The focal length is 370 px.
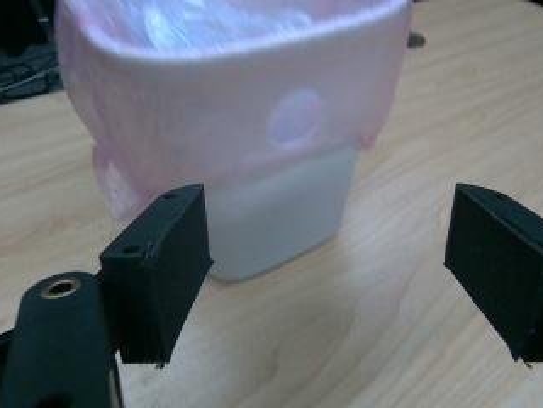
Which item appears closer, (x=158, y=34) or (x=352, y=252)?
(x=158, y=34)

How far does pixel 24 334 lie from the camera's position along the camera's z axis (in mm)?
61

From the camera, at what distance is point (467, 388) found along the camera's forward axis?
188 millimetres

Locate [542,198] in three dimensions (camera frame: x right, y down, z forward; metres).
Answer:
(0.213, -0.005, 0.273)

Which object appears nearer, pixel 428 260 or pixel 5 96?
pixel 428 260

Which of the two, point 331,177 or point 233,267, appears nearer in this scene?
point 331,177

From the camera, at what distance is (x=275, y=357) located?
0.20 metres

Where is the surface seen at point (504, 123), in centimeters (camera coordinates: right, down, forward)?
(22.5, -7.8, 33.7)

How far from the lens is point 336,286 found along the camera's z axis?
0.23 metres

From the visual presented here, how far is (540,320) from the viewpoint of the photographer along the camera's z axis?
6.9cm

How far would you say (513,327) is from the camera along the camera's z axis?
0.07 m

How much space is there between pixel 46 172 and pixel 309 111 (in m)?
0.26

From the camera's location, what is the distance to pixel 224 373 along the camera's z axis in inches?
7.87

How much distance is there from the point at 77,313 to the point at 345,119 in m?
0.13

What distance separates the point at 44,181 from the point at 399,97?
32.9cm

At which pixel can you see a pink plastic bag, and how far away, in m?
(221, 94), 0.123 m

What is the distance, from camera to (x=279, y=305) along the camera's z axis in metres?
0.23

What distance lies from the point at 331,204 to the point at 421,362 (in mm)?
102
